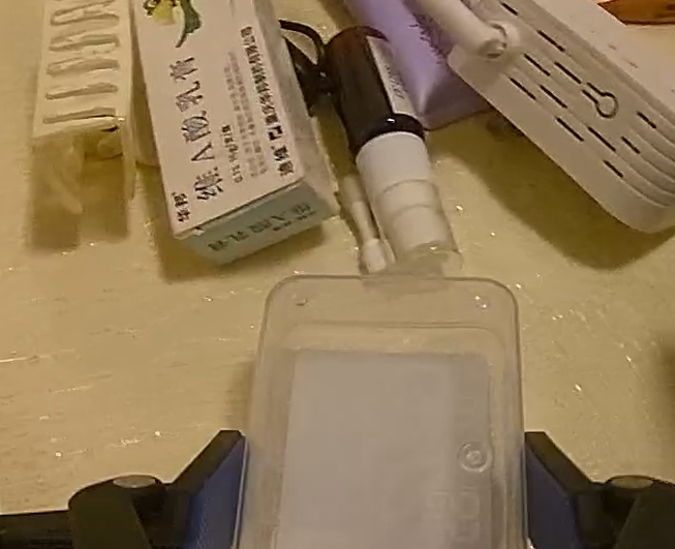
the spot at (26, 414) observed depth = 7.5 inches
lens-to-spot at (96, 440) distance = 7.3 inches
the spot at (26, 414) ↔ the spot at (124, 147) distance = 2.9 inches
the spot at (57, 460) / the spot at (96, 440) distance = 0.5 inches
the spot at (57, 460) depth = 7.2 inches
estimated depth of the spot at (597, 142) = 7.6 inches
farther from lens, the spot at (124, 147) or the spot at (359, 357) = the spot at (124, 147)
